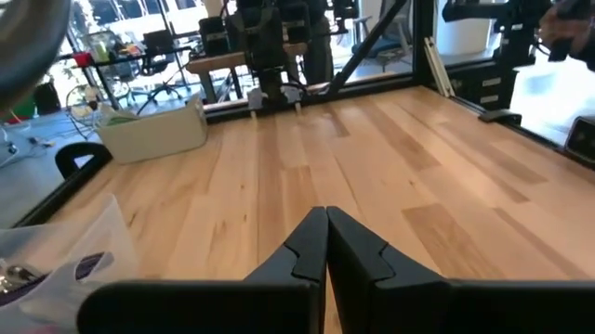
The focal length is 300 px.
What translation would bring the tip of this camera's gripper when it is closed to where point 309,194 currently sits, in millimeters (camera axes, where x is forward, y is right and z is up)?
(296, 3, -13)

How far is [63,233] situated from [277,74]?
512 millimetres

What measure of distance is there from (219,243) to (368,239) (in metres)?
0.300

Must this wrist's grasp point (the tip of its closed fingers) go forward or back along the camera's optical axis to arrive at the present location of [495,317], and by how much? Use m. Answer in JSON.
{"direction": "back", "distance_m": 0.073}

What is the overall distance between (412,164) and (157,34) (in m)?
3.780

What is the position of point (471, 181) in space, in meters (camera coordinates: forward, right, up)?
(0.371, 0.214, -0.014)

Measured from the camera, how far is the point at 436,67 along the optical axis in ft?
2.200

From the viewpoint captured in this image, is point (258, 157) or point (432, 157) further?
point (258, 157)

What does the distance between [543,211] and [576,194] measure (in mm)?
53

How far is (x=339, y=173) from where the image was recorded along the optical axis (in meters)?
0.438

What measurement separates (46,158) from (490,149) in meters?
4.037

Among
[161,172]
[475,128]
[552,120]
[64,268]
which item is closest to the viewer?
[64,268]

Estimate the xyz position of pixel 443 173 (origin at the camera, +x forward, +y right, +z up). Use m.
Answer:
(0.398, 0.191, -0.004)

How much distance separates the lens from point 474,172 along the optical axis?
388 mm

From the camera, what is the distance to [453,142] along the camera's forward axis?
46.3 centimetres

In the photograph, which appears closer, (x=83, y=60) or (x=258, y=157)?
(x=258, y=157)

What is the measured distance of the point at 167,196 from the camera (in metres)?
0.461

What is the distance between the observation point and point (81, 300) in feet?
0.842

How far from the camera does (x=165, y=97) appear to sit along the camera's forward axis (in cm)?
372.6

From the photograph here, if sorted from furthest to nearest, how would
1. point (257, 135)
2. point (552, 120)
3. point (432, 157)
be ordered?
1. point (552, 120)
2. point (257, 135)
3. point (432, 157)

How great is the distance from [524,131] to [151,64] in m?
3.912

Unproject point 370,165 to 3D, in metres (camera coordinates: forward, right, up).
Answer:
(0.445, 0.104, 0.007)

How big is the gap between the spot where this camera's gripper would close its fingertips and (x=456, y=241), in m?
0.239

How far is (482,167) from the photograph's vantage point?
1.292 feet

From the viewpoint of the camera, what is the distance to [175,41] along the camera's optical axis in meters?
3.448

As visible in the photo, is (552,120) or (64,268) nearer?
(64,268)

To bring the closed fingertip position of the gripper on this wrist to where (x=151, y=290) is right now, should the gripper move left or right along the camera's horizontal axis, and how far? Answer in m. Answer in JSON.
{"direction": "left", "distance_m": 0.028}
